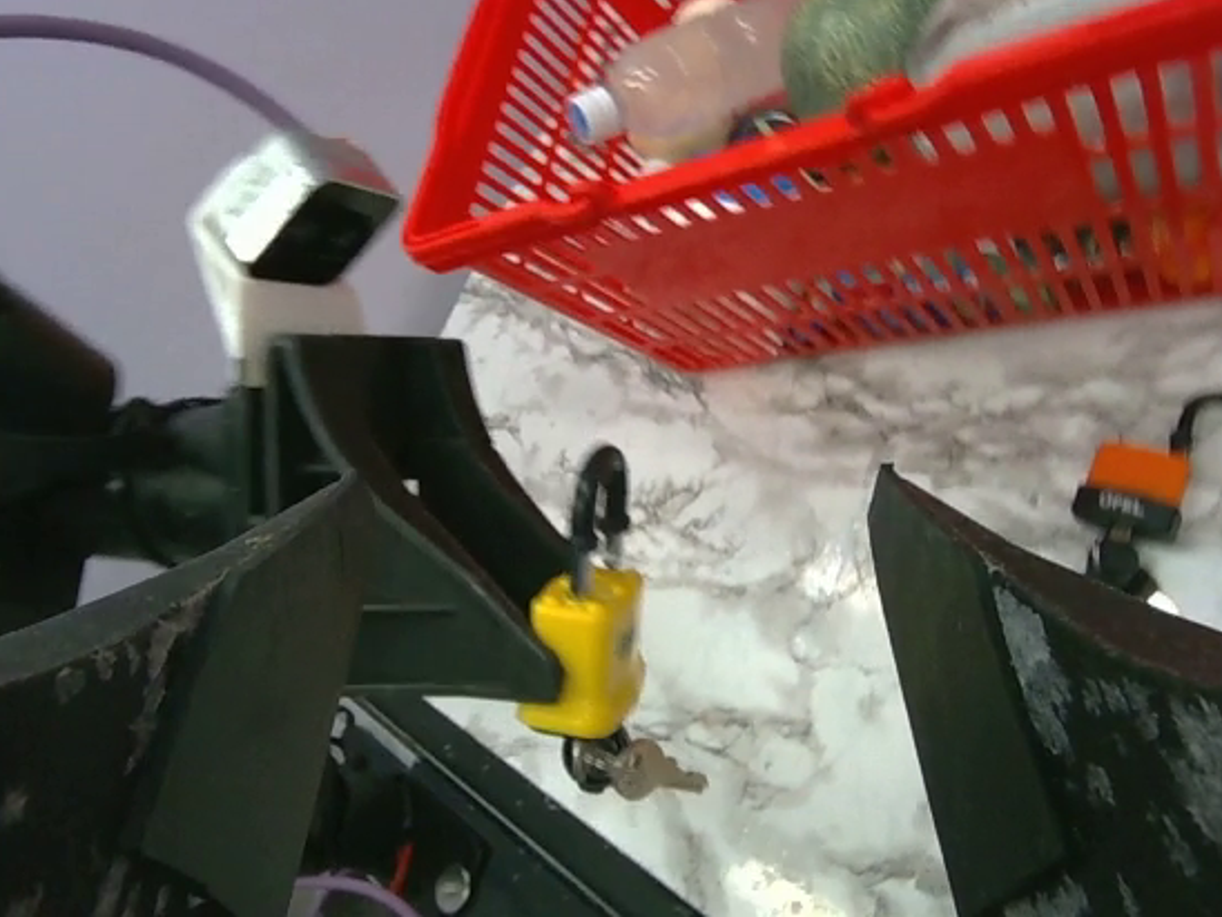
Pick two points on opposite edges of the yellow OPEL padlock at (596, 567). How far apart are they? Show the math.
True size ~ 8.0 cm
Opposite edges: (575, 738), (611, 448)
Apparent size = sqrt((611 - 575)**2 + (738 - 448)**2) = 292 px
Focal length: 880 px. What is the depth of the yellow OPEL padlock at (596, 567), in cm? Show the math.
Depth = focal length * true size / apparent size = 880 * 8.0 / 292 = 24.1 cm
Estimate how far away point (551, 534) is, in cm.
28.6
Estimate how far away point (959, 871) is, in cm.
10.8
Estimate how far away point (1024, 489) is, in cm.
47.4
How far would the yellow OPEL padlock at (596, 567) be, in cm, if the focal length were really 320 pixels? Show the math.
Depth = focal length * true size / apparent size = 320 * 8.0 / 292 = 8.8 cm
